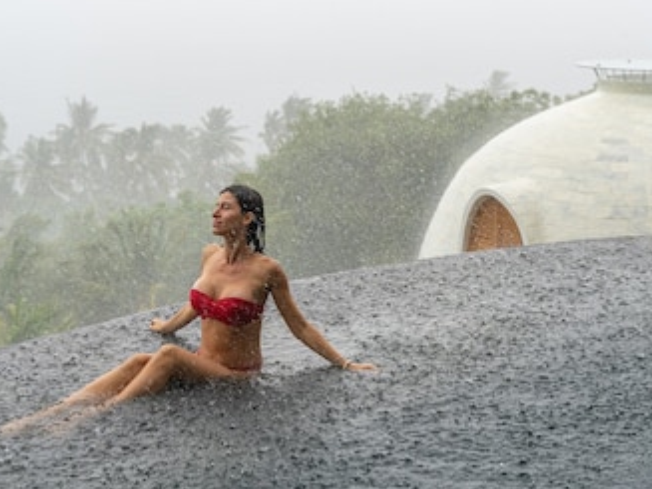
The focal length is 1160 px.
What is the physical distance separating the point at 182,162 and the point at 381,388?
49.7 metres

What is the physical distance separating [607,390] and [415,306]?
1.74m

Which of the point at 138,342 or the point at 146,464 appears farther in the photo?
the point at 138,342

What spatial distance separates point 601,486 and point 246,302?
1760mm

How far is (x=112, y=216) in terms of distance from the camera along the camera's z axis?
29.1m

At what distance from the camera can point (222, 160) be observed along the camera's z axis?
53.3 metres

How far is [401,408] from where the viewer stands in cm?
476

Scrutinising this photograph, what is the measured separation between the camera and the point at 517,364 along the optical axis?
535 centimetres

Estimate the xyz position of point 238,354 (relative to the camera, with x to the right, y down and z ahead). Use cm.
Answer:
(-39, 48, 516)

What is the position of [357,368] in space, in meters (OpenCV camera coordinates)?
(0.15, 0.56, 5.28)

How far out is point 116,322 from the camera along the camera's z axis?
6.42 metres

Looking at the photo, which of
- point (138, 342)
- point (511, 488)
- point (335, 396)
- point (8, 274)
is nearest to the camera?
point (511, 488)

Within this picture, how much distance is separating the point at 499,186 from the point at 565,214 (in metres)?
0.93

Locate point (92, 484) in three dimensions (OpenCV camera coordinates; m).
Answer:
(-0.81, 0.83, 4.07)

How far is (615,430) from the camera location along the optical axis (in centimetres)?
448

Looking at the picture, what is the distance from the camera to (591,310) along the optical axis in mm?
6335

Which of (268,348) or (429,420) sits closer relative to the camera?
(429,420)

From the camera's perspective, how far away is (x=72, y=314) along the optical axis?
26.2 m

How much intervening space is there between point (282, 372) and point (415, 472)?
4.37ft

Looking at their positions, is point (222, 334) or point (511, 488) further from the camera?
point (222, 334)

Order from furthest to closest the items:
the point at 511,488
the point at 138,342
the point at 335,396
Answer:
the point at 138,342
the point at 335,396
the point at 511,488

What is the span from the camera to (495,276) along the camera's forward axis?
23.7 feet

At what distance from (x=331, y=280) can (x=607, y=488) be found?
358 cm
